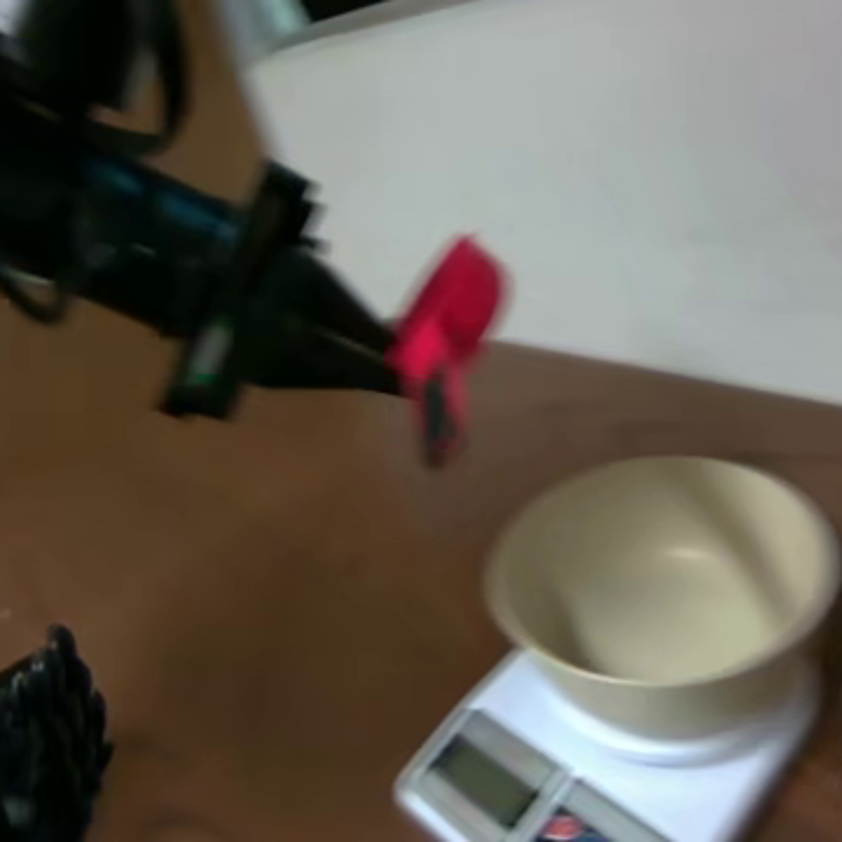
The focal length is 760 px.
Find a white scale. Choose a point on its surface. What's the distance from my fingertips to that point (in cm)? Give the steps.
Where the fingertips would meet: pixel (449, 695), depth ≈ 9.5 cm
White scale: pixel (522, 773), depth ≈ 39.4 cm
Ahead = object depth − fingertip depth = 39.4 − 9.5 = 29.9 cm
Right of the fingertips ≈ 3.7 cm
Down from the fingertips ≈ 15.1 cm
Straight-line distance = √(ahead² + right² + down²) = √(29.9² + 3.7² + 15.1²) = 33.7 cm
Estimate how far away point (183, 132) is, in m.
0.95
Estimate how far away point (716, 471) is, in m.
0.44
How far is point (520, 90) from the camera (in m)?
0.70
